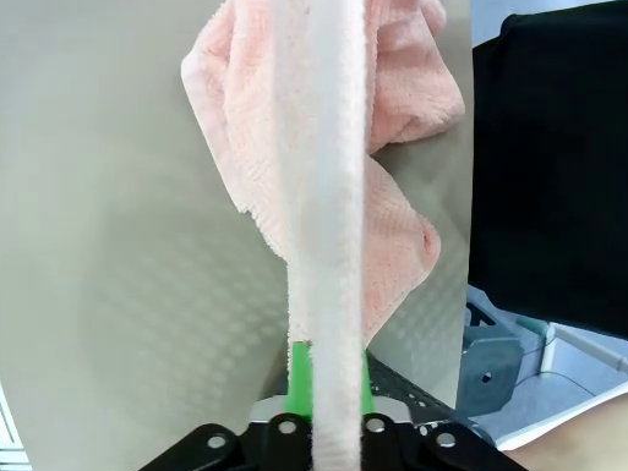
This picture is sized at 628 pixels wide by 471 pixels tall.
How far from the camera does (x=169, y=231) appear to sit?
441 mm

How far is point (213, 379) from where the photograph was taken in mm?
483

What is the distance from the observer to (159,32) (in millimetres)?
402

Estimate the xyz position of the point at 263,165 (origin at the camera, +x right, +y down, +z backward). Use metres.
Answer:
(-0.046, -0.064, -0.403)

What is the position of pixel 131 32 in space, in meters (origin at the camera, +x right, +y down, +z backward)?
(-0.185, -0.209, -0.394)

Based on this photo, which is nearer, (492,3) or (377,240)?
(377,240)

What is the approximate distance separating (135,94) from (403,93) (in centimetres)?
27.4

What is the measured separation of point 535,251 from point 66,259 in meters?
0.523

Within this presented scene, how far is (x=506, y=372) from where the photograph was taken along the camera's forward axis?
4.139 feet

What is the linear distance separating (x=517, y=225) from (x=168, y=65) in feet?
1.415

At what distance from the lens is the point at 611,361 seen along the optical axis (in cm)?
161.6

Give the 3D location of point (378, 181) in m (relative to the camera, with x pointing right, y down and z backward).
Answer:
(0.064, -0.053, -0.431)

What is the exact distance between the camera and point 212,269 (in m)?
0.462

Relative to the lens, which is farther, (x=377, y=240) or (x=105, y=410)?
(x=105, y=410)

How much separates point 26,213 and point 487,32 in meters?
1.626

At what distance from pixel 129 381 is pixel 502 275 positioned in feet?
1.580

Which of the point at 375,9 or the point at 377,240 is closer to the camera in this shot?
the point at 375,9

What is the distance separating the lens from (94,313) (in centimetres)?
43.1

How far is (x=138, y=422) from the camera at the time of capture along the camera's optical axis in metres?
0.465

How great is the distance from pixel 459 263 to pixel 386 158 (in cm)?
17.3

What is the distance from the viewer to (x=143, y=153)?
1.380ft

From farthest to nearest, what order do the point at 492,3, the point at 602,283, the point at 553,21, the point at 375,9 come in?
the point at 492,3, the point at 553,21, the point at 602,283, the point at 375,9

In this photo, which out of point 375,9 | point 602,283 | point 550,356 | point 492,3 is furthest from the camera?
point 550,356
